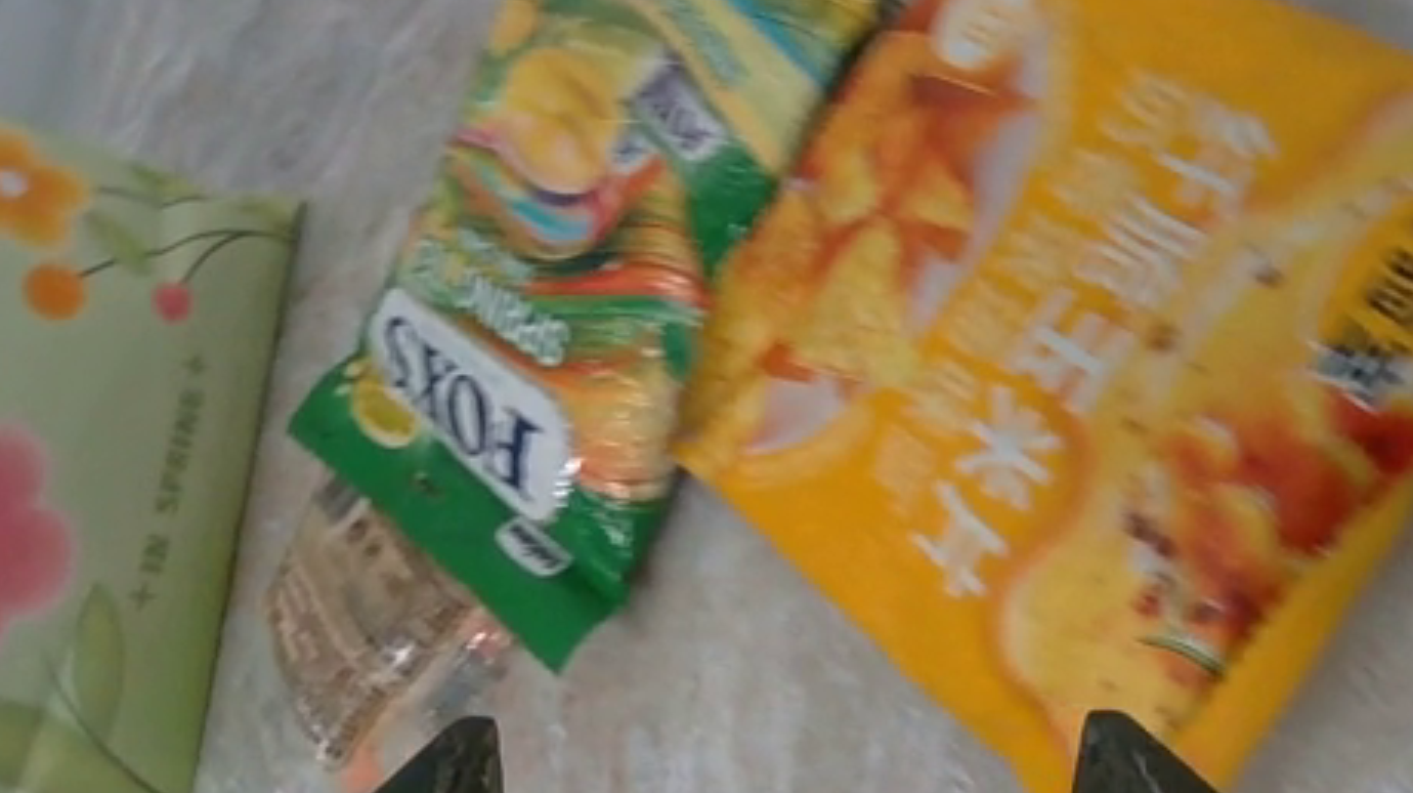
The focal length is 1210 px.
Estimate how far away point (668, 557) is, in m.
0.269
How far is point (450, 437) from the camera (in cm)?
30.2
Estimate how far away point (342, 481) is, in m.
0.336
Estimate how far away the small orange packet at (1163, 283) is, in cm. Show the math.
Physical size ≈ 12.6 cm
Endpoints: (855, 623), (1382, 43)
Apparent size = sqrt((1382 - 855)^2 + (623 - 43)^2) = 784 px
Depth = focal length * physical size / apparent size = 1210 * 12.6 / 784 = 19.4 cm
